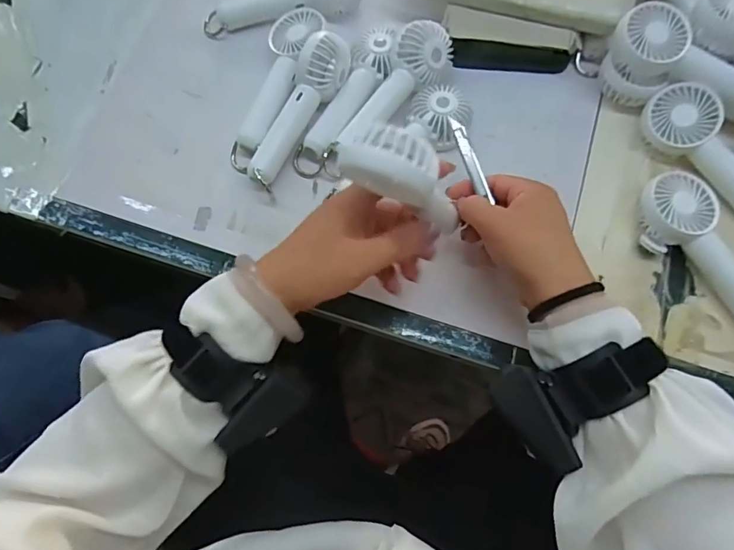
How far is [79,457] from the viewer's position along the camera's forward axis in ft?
0.945

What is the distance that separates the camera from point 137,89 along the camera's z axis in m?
0.460

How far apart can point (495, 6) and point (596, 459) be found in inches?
15.26

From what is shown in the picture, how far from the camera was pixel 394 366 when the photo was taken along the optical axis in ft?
3.657

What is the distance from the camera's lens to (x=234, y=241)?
1.343ft

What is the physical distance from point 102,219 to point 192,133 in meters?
0.113

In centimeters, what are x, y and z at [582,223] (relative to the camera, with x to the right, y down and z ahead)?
(18.5, -4.4, 41.4)

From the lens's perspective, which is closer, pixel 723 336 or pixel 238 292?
pixel 238 292

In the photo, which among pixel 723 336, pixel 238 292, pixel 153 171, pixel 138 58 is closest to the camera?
pixel 238 292

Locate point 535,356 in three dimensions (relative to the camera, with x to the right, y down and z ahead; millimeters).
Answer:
(114, 56, 327)

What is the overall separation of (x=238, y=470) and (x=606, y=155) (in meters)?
0.457

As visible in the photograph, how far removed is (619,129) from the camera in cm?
44.6

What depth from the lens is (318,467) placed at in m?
0.507

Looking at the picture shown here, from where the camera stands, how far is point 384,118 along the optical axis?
427 millimetres

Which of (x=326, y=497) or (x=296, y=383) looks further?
(x=326, y=497)

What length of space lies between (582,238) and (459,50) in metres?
0.213

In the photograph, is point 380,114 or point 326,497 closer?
point 380,114

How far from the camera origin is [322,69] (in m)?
0.417

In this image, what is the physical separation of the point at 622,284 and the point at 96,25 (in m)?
0.562

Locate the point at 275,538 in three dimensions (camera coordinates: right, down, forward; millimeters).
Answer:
(-56, 160, 284)

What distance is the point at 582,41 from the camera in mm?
460

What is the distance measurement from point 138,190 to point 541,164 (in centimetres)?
36.5

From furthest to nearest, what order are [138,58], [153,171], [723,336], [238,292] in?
[138,58]
[153,171]
[723,336]
[238,292]
